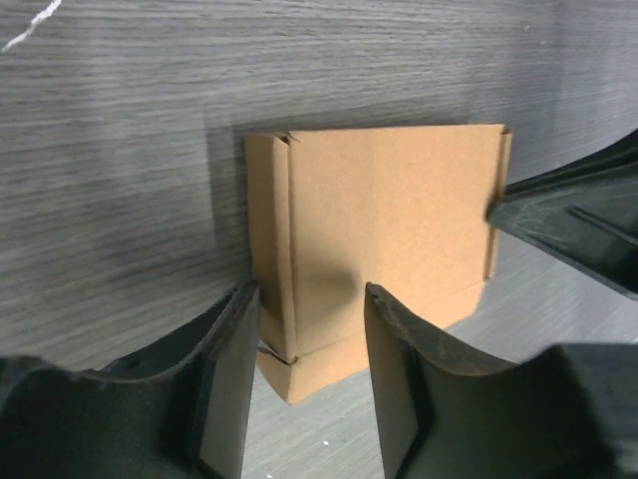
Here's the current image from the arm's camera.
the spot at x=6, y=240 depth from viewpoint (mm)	108
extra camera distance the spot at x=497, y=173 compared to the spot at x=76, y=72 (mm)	90
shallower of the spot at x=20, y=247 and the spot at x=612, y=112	spot at x=20, y=247
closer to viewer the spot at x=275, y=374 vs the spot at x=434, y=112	spot at x=275, y=374
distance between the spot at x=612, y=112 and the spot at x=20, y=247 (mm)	399
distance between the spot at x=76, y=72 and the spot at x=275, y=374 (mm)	123
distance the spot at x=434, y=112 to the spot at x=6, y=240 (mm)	181
